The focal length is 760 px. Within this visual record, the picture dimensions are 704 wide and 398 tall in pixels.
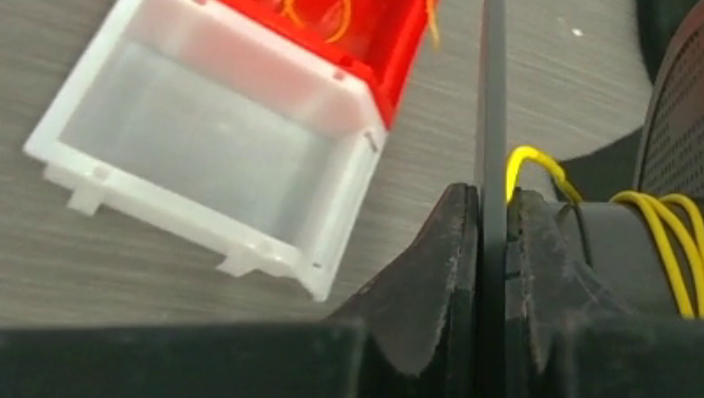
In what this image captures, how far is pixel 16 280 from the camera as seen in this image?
17.76 inches

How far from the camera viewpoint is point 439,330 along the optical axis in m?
0.083

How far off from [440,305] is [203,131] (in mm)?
430

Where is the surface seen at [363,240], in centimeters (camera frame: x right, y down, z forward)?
(1.0, 2.7, 53.3)

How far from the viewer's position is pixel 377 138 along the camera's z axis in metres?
0.507

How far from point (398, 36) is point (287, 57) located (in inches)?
3.93

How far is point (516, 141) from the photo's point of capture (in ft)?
1.975

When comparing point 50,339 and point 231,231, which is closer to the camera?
point 50,339

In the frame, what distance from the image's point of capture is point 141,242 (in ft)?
1.569

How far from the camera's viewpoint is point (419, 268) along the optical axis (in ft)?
0.346

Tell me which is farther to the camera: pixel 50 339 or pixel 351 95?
pixel 351 95

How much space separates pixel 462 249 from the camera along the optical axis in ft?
0.368

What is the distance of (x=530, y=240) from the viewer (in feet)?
0.373

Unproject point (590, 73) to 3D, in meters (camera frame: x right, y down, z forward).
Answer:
(0.213, -0.112, 0.653)

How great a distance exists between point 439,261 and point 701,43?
11.5cm

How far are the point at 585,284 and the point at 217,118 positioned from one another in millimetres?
434
